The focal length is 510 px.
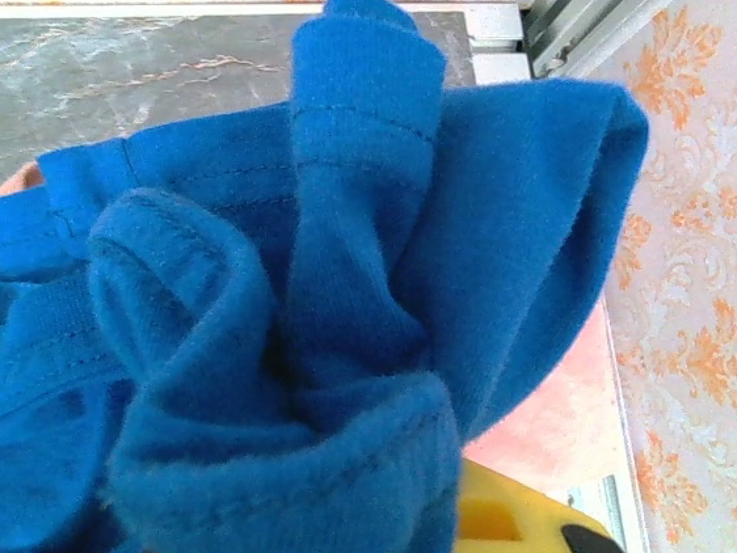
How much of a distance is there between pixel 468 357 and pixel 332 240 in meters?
0.024

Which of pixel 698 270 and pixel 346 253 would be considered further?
pixel 698 270

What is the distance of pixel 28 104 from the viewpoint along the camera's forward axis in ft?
0.713

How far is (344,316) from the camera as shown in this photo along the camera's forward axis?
65mm

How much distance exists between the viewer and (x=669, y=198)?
0.248 metres

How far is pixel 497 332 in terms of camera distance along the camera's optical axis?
0.223ft

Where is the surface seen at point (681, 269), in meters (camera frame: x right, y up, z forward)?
(0.154, 0.004, 0.247)

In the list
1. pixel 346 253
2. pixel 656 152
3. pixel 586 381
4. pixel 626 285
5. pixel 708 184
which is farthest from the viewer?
pixel 626 285

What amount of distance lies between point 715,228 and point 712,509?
0.137 m

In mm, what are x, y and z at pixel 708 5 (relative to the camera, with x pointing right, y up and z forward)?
(146, 116, 214)

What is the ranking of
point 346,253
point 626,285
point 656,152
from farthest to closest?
point 626,285, point 656,152, point 346,253

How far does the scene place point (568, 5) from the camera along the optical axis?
265mm

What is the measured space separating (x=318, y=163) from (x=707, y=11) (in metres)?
0.236

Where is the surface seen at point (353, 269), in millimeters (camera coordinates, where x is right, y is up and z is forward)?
(-2, 1, 64)

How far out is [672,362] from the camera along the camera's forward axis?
0.259 meters

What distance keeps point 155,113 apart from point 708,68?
24.3 cm

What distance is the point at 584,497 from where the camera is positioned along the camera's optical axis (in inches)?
10.72

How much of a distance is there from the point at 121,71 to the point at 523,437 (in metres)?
0.230

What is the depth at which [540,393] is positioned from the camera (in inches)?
7.88

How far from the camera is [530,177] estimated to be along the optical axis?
69 millimetres

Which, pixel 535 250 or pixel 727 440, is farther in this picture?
pixel 727 440

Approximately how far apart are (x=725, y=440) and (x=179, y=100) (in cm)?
29.5

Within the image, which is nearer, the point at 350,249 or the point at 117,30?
the point at 350,249
